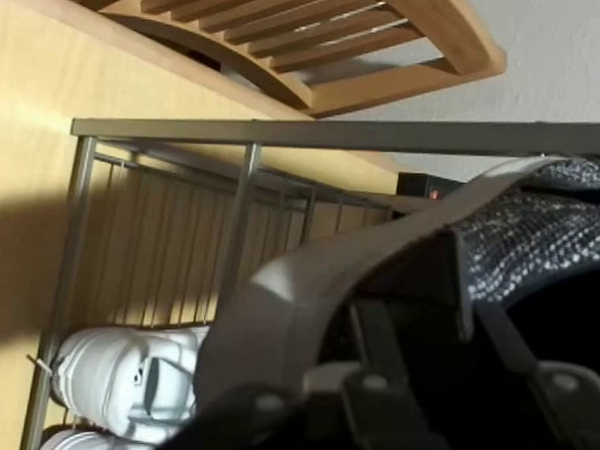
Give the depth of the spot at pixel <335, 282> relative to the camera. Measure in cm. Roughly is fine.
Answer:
18
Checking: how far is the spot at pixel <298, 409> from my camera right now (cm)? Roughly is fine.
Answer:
12
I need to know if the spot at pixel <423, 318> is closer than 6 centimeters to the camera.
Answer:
no
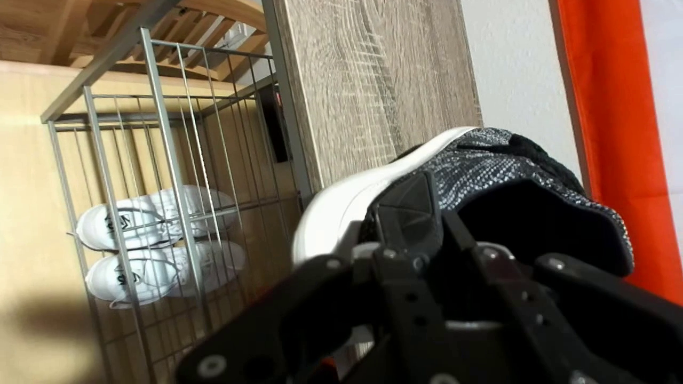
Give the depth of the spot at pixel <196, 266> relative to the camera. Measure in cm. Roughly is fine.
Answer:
43
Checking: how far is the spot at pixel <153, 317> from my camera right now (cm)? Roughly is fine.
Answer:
78
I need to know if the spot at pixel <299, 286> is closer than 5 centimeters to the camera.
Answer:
no
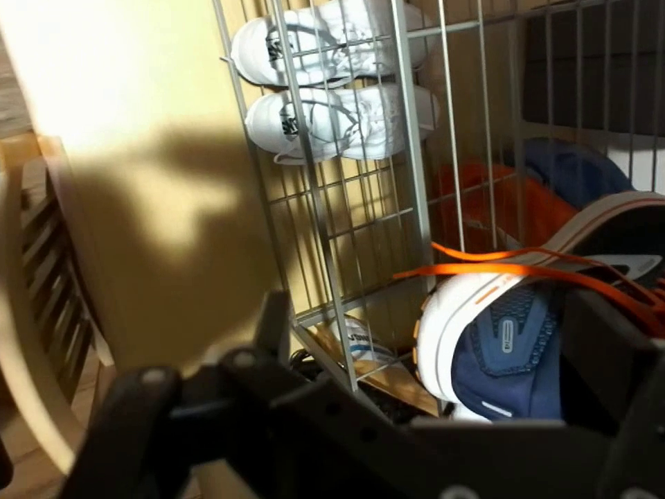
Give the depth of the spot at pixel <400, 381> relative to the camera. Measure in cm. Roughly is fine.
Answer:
78
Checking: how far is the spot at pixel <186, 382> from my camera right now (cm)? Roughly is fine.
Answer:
11
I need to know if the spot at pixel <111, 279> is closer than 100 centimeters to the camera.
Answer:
yes
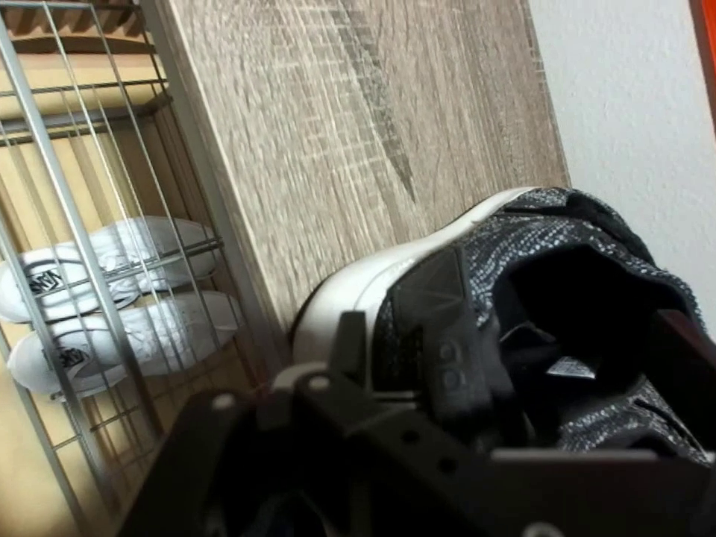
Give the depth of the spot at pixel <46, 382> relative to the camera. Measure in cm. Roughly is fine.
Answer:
67
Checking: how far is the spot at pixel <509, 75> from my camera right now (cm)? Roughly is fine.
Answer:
39
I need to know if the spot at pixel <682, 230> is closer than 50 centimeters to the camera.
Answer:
no
